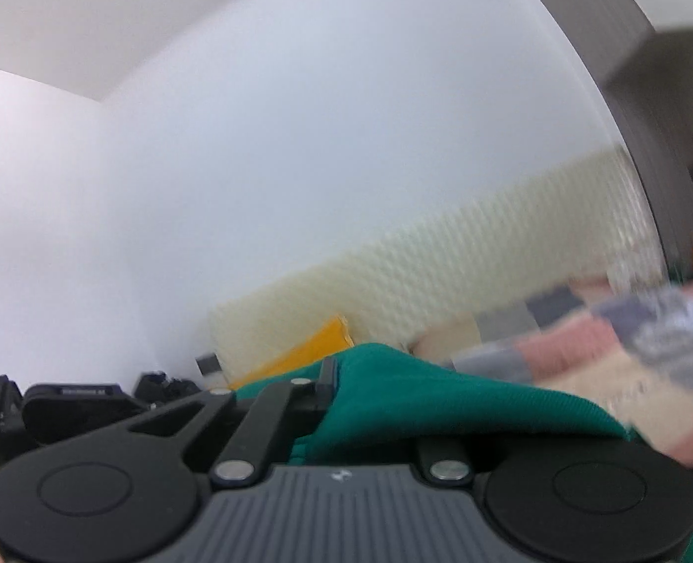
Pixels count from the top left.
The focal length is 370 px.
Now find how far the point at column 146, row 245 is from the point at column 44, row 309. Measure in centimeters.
64.6 cm
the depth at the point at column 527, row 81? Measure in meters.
1.163 m
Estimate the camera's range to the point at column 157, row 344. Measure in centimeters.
168.4 cm
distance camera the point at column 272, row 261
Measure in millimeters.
1476 mm
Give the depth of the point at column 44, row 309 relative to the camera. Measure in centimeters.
118.6 cm
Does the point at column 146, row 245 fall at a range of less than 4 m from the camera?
yes
